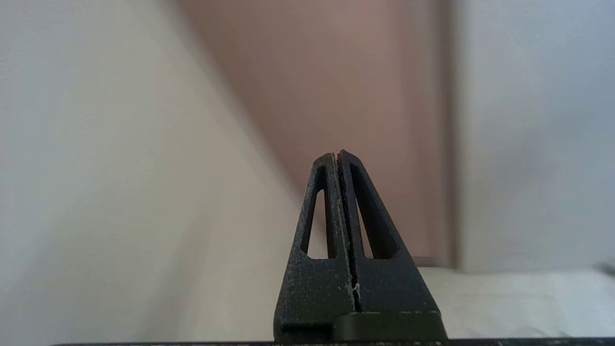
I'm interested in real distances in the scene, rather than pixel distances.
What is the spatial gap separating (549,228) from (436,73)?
0.398 meters

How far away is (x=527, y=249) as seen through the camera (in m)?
0.633

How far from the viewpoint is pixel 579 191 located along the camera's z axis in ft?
1.617

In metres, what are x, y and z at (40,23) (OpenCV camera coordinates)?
(-0.196, -0.113, 0.227)

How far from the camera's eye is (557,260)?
64.5 cm

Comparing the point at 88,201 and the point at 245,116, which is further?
the point at 245,116

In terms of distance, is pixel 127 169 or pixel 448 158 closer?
pixel 127 169

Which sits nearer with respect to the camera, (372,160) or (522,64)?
(522,64)

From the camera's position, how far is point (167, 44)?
351 millimetres

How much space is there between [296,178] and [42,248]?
439 millimetres

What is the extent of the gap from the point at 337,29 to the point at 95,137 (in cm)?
30.3

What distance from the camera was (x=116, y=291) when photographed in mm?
251

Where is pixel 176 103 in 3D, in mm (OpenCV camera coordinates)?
(-146, -83, 347)

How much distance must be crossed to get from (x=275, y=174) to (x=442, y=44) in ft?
1.024

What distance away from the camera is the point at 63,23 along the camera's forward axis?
0.242 m

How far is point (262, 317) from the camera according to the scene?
1.441 feet

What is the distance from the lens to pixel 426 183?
1.874 feet
